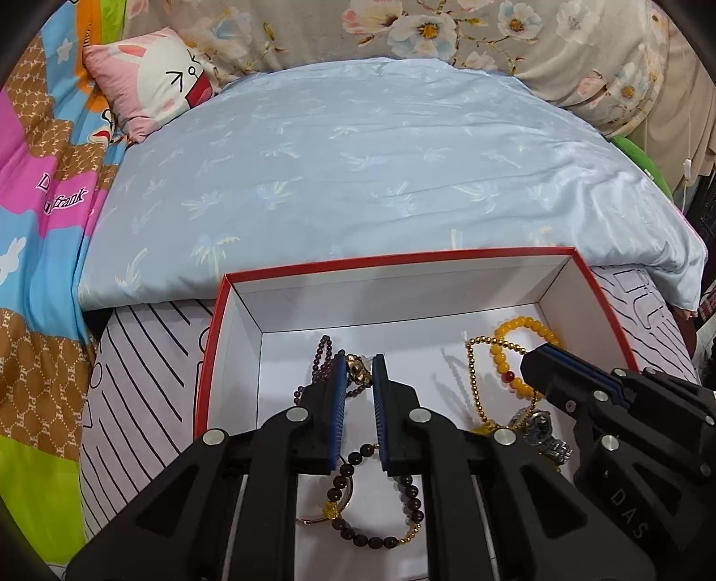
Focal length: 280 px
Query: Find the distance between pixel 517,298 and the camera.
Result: 18.4 cm
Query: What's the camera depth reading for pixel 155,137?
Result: 40.6 cm
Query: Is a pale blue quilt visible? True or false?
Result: true
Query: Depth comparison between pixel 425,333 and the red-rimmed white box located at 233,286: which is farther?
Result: pixel 425,333
